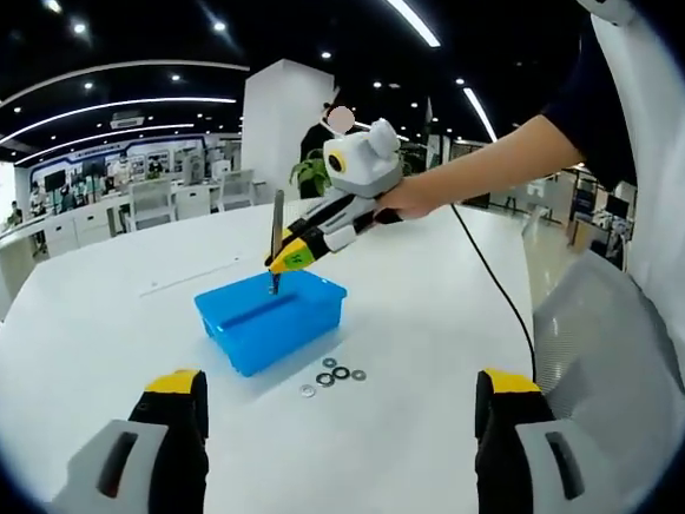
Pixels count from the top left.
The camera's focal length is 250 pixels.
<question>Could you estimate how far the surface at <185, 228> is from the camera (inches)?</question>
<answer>30.6</answer>
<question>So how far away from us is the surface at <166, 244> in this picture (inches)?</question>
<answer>23.8</answer>
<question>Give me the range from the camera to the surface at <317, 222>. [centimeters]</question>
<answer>29.1</answer>
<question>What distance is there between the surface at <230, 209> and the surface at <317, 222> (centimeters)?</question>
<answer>273.7</answer>
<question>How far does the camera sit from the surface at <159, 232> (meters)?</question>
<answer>0.719</answer>
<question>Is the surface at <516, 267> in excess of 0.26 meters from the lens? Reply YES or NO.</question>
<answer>YES</answer>
